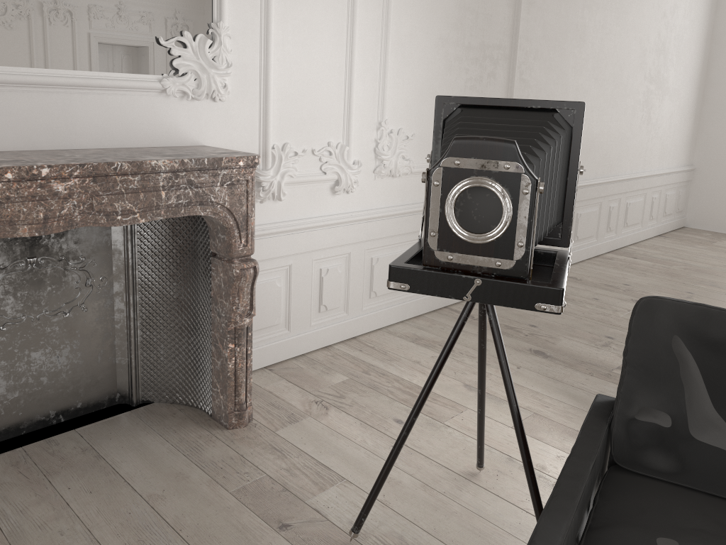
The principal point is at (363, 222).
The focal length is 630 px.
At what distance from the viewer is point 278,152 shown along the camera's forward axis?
10.9ft

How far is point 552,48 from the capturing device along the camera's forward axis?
5143 millimetres

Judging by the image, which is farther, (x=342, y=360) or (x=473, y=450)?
(x=342, y=360)

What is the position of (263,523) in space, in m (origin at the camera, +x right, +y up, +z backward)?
(-0.36, -1.07, -2.24)

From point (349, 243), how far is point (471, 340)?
1031mm

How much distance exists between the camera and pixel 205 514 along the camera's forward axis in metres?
2.27

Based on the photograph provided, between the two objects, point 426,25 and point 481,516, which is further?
point 426,25

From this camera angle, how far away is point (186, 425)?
286cm

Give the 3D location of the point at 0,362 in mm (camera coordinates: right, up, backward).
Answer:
(-1515, -587, -2619)

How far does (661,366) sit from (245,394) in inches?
71.1

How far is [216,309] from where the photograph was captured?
2796 millimetres

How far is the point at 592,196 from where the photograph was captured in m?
6.10

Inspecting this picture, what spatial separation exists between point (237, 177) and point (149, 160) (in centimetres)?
40

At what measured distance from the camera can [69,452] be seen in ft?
8.57

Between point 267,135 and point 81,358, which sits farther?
point 267,135

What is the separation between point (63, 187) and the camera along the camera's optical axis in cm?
212

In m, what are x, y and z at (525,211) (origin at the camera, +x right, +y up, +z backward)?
(0.45, 0.03, -1.74)

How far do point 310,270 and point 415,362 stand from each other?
0.81 m

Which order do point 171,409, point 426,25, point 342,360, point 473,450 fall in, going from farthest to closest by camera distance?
point 426,25
point 342,360
point 171,409
point 473,450

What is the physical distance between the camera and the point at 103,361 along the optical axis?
2.94 metres

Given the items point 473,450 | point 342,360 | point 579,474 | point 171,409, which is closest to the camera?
point 579,474

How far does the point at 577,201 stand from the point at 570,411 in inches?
123

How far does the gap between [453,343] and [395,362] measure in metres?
1.65
